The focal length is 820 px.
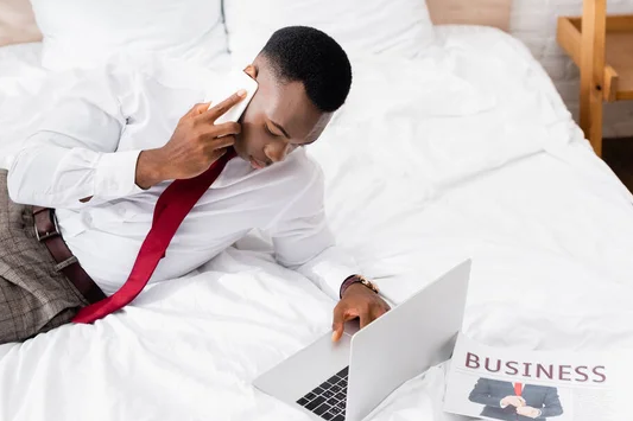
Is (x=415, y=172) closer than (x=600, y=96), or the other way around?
(x=415, y=172)

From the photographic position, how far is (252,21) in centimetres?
226

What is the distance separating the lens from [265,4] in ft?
7.41

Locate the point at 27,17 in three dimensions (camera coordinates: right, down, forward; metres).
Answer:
(-0.85, -0.57, 2.41)

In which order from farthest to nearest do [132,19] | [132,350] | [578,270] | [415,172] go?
[132,19]
[415,172]
[578,270]
[132,350]

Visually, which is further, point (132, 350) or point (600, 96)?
point (600, 96)

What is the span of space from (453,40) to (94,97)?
52.9 inches

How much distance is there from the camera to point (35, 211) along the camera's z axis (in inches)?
55.6

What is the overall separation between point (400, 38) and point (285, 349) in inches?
49.9

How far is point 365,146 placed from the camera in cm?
190

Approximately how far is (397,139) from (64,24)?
0.97 metres

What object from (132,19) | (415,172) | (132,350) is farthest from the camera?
(132,19)

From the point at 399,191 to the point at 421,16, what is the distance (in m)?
0.78

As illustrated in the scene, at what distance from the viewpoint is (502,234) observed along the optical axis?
161cm

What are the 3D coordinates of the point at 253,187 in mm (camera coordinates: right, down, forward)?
(-105, -38, 1370)

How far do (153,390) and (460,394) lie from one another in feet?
1.41

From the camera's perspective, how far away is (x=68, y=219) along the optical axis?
54.6 inches

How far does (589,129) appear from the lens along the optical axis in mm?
2312

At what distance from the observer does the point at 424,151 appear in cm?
188

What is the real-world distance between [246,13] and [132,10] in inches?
12.1

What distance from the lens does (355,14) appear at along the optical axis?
2275 mm

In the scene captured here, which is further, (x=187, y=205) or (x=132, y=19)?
(x=132, y=19)

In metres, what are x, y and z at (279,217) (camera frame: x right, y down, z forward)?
(-0.06, 0.01, 1.42)
